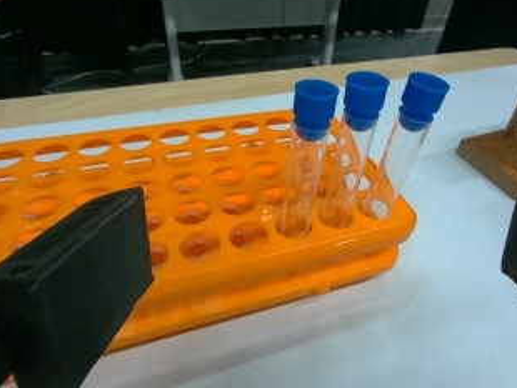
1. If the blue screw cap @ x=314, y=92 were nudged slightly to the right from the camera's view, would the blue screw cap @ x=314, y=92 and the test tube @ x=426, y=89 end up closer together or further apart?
closer together
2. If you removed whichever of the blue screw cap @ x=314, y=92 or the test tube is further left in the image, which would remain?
the test tube
